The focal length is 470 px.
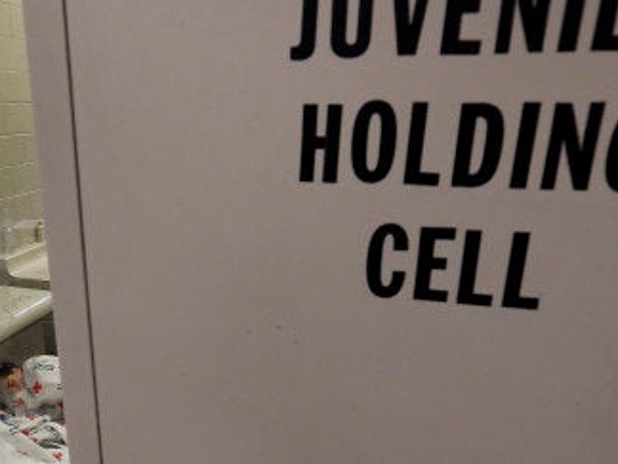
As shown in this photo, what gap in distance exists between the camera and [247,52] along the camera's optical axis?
414 mm

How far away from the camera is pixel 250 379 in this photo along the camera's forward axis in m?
0.49

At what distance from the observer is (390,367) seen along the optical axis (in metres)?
0.47

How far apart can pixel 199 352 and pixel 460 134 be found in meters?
0.33

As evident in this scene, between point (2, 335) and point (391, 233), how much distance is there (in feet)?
5.19

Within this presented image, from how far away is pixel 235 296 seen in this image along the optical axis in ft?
1.56

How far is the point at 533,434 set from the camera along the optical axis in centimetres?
47

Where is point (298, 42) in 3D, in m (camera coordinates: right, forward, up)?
(-0.01, 0.41, 0.16)

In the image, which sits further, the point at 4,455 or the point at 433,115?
the point at 4,455

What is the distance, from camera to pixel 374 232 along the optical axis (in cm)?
44

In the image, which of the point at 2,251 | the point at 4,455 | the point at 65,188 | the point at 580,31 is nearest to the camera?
the point at 580,31

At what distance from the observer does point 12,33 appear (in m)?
1.93

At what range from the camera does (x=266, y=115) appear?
16.8 inches

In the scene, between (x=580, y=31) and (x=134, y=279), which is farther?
(x=134, y=279)

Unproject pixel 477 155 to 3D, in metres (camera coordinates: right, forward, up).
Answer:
(0.14, 0.42, 0.06)

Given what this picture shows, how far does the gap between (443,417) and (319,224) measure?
222 mm

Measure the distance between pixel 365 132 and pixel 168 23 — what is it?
206 mm

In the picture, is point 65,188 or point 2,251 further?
point 2,251

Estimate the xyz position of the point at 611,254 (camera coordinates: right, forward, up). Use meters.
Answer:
(0.24, 0.42, -0.02)

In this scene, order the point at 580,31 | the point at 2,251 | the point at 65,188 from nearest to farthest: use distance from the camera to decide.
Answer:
1. the point at 580,31
2. the point at 65,188
3. the point at 2,251

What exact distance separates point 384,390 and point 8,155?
6.92ft

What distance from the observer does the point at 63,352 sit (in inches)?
20.4

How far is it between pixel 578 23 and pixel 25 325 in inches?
72.3
